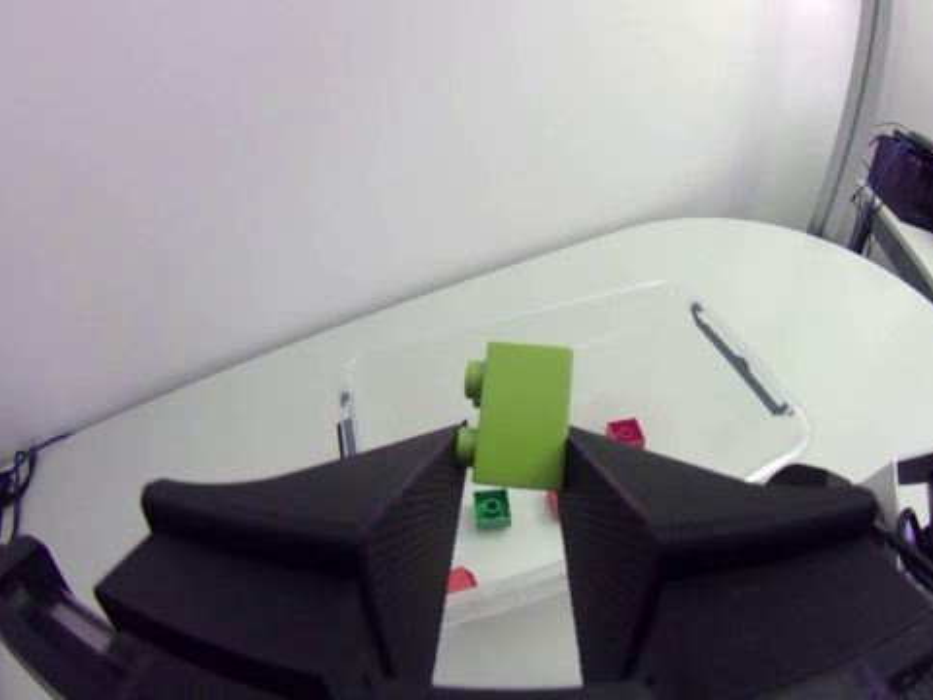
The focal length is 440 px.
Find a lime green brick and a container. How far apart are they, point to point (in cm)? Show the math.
Lime green brick: at (525, 411), depth ≈ 9.3 cm
Container: at (743, 370), depth ≈ 29.7 cm
Difference in the image plane ≈ 17.4 cm
Depth difference = 29.7 − 9.3 = 20.4 cm
Distance = √(difference in the image plane² + depth difference²) = √(17.4² + 20.4²) = 26.8 cm
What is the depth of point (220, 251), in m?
0.444
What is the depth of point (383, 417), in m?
0.320
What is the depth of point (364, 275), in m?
0.574
